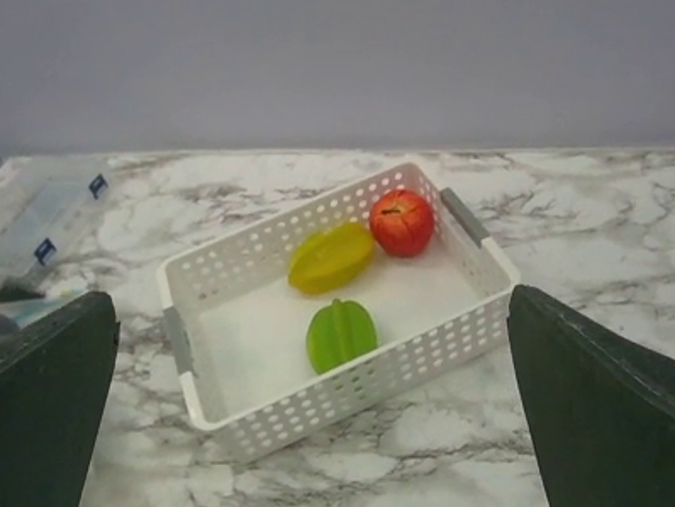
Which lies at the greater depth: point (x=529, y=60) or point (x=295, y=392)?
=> Point (x=529, y=60).
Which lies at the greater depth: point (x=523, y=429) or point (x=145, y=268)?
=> Point (x=145, y=268).
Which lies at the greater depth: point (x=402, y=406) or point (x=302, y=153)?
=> Point (x=302, y=153).
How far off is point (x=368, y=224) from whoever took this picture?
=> 27.2 inches.
